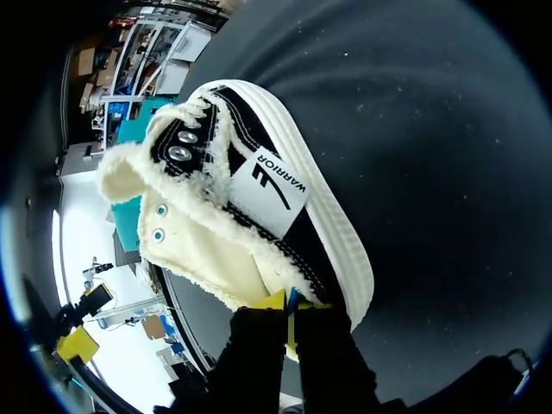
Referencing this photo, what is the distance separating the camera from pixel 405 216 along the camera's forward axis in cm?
8.5

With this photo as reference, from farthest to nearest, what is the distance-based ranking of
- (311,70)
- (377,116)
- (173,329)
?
(173,329), (311,70), (377,116)

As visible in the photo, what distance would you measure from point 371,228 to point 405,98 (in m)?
0.084

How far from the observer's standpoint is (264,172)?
81 millimetres

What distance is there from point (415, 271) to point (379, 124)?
0.088m

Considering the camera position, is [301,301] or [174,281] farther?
[174,281]

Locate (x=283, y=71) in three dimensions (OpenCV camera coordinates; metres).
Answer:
(-0.004, -0.136, 0.124)

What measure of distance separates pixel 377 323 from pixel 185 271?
138 millimetres

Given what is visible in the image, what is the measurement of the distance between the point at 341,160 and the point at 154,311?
1.763m

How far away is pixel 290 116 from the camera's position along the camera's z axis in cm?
12.1

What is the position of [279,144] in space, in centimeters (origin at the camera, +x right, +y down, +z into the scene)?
(-0.5, -4.3, 9.8)

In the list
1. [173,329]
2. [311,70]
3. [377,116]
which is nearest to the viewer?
[377,116]

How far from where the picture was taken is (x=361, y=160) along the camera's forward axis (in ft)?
0.322

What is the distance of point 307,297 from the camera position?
77mm

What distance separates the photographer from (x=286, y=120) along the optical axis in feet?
0.370

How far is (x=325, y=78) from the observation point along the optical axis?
10.2cm

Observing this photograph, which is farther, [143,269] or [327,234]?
[143,269]

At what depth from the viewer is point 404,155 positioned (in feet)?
0.265

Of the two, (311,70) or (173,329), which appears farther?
(173,329)

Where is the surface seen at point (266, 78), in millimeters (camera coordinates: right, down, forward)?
(-22, -140, 138)

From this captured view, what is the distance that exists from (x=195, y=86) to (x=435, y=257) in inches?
17.43

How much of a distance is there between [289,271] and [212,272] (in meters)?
0.064

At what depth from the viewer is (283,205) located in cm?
7.7
